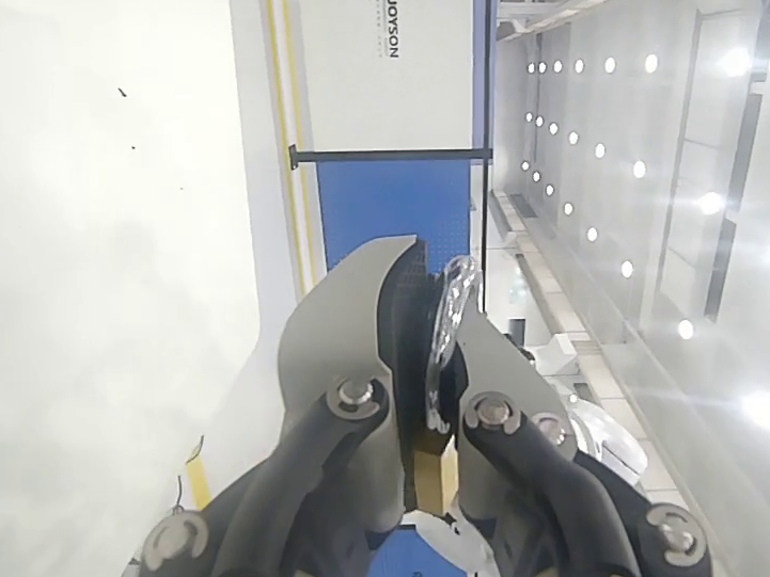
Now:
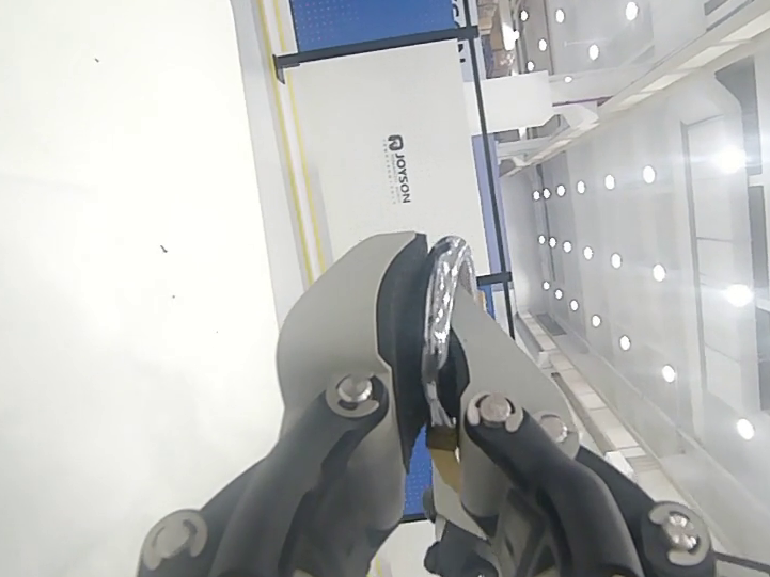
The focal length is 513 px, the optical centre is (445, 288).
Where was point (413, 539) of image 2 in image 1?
hidden
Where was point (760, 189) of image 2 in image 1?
[759, 98]
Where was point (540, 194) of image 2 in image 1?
[536, 67]
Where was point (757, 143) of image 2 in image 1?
[768, 48]
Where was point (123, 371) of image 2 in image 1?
[79, 229]
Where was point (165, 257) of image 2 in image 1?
[124, 103]
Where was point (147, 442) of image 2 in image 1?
[107, 302]
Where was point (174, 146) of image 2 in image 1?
out of view
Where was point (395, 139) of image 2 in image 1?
out of view
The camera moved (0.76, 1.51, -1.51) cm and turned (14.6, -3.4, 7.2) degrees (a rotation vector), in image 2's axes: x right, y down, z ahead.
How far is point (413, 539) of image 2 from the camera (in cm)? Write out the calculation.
Same point in image 1: hidden, so can't triangulate
Depth by eye ≈ 344.3 cm
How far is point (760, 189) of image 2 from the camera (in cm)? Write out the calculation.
Same point in image 1: (759, 98)
Lens distortion: too large to triangulate
Depth by eye ≈ 471.8 cm
